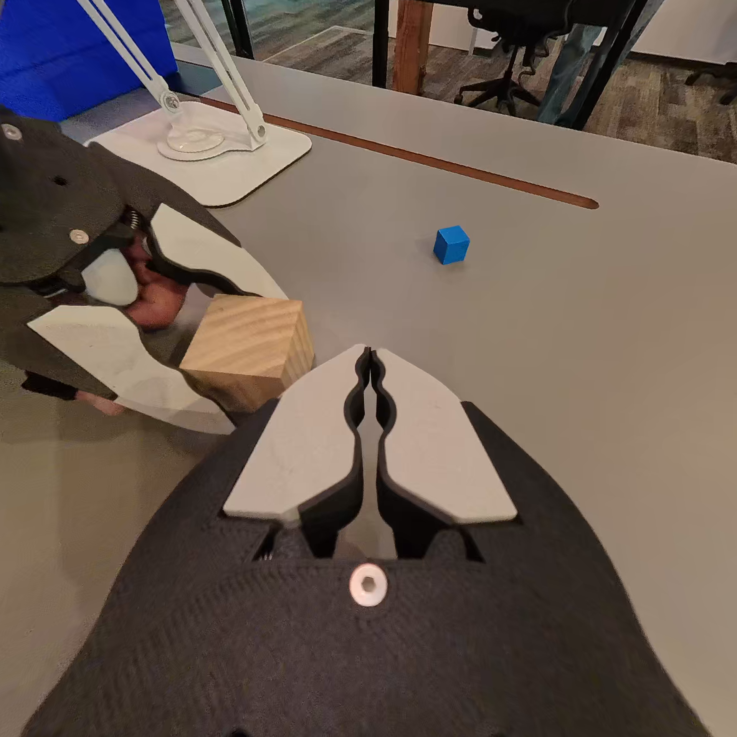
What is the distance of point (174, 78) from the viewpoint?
0.471 meters

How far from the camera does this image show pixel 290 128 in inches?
15.40

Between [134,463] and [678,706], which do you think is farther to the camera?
[134,463]

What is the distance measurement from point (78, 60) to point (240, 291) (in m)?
0.483

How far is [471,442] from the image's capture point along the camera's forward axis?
8.2 cm

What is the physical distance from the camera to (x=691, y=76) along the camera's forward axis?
8.483 ft

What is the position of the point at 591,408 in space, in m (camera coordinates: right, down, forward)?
(0.142, 0.026, 0.196)

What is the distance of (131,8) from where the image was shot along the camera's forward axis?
400 millimetres

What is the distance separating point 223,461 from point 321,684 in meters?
0.049

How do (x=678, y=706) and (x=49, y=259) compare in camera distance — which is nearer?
(x=678, y=706)

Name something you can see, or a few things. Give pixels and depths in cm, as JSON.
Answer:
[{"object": "grey counter", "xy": [518, 319], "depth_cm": 23.4}, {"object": "small blue cube", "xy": [451, 244], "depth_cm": 24.8}]

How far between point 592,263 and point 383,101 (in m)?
0.374

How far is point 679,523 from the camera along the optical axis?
16.2cm

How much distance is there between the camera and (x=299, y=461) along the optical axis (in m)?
0.076

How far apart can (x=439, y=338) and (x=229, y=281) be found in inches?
5.55

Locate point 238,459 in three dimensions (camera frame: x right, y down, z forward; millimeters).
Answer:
(-32, 22, 76)

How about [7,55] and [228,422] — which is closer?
[228,422]

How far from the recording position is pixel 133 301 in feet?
0.554
